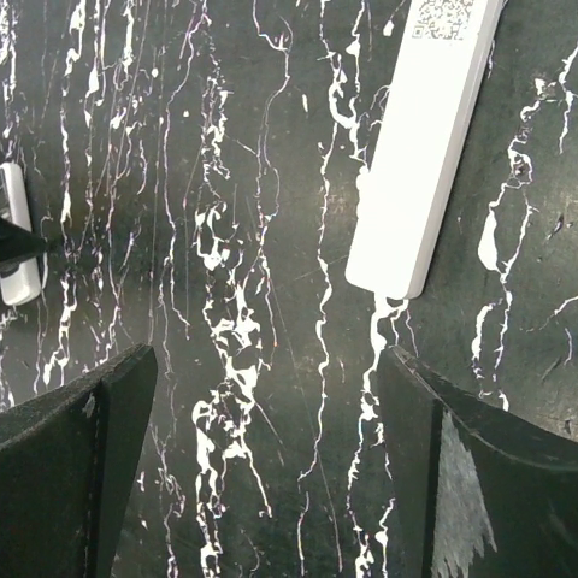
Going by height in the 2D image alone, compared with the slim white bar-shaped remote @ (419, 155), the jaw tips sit lower.
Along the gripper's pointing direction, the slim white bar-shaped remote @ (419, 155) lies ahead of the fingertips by 12 cm.
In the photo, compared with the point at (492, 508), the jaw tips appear higher.
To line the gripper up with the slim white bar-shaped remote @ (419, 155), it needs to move 7 cm right.
